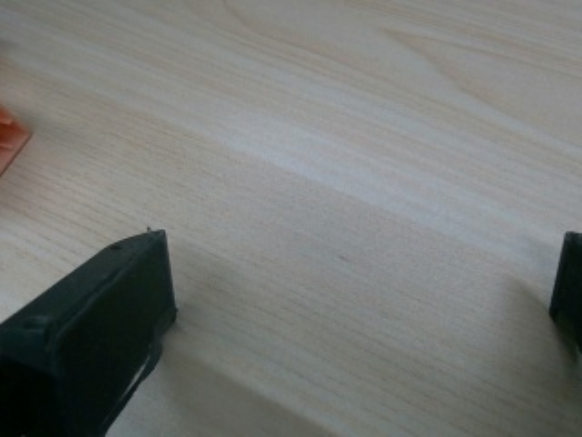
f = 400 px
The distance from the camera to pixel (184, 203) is 11.5 cm.
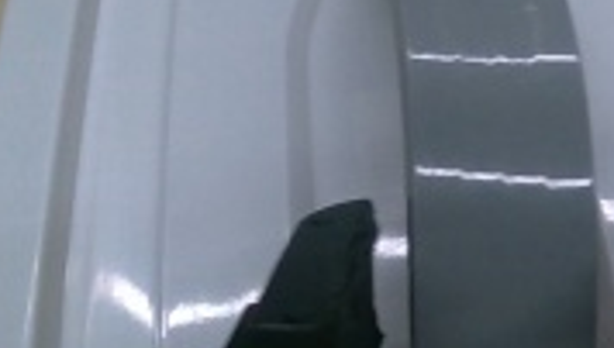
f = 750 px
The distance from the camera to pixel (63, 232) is 14.3 cm.
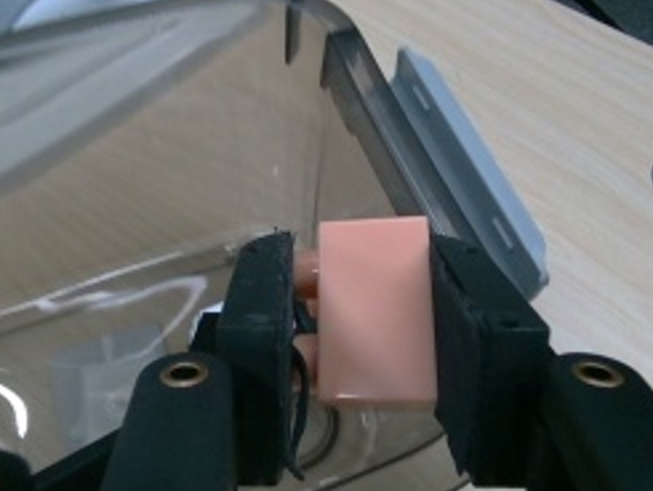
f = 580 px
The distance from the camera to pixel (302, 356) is 9.4 cm.
